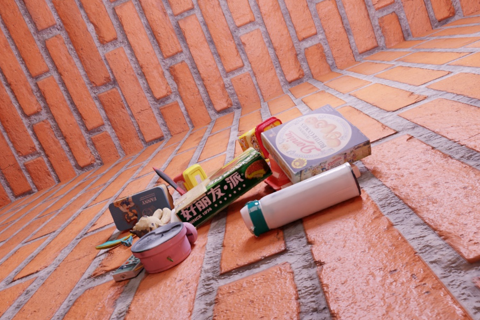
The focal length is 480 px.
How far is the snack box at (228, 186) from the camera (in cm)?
115.0
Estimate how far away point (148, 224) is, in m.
1.148
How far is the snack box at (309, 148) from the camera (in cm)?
106.4
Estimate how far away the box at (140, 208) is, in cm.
133.9
